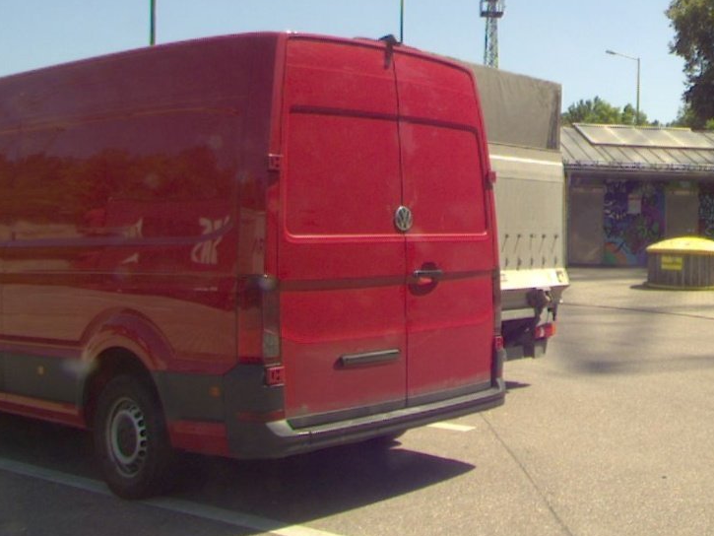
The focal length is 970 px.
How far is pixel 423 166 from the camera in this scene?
573 cm

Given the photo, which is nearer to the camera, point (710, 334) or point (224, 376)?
point (224, 376)

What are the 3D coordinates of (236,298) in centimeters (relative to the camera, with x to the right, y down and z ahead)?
(-59, 14, 517)

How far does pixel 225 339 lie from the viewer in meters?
5.24

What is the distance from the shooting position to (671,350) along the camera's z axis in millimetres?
11796

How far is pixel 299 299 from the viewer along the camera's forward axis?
518 cm

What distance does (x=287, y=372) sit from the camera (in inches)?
201

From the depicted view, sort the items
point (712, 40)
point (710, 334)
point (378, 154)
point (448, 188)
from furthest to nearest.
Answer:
1. point (712, 40)
2. point (710, 334)
3. point (448, 188)
4. point (378, 154)

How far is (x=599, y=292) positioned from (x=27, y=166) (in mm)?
15108

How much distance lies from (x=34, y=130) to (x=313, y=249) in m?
2.60

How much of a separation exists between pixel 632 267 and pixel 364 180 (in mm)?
22928

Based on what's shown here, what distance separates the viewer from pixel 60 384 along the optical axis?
6412 mm

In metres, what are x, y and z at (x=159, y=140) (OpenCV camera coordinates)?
(-1.08, -0.70, 5.78)

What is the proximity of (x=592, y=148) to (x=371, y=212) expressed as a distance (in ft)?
80.9

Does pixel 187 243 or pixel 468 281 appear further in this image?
pixel 468 281

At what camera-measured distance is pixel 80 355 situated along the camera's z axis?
628 cm

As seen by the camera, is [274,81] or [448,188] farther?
[448,188]

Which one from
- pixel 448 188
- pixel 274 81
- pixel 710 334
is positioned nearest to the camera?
pixel 274 81

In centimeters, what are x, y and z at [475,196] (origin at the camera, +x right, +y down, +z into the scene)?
(74, -43, 607)

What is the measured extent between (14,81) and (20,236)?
1.10 meters

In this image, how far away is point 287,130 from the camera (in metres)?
5.15

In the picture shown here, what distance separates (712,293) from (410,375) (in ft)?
50.3

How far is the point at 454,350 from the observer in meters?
5.87
